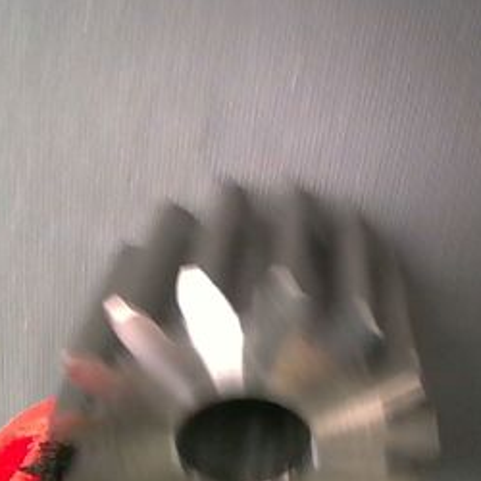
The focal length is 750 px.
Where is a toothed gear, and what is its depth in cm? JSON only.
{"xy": [247, 410], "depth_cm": 8.6}
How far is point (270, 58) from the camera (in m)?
0.088
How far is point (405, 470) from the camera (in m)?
0.085
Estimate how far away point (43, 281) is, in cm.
9.8
